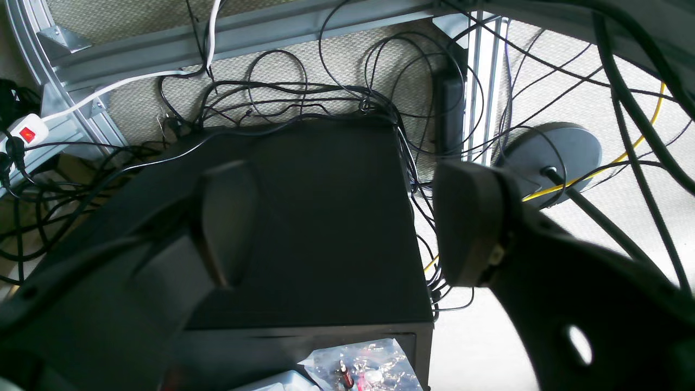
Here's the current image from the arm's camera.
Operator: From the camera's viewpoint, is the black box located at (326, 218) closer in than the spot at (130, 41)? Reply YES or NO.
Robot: YES
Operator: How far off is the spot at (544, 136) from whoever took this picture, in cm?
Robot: Approximately 74 cm
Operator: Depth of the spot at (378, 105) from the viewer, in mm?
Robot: Approximately 715 mm
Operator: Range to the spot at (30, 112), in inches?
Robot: Approximately 24 in
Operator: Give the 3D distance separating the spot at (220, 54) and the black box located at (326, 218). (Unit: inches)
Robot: Approximately 19 in
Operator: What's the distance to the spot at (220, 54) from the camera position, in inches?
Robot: Approximately 25 in
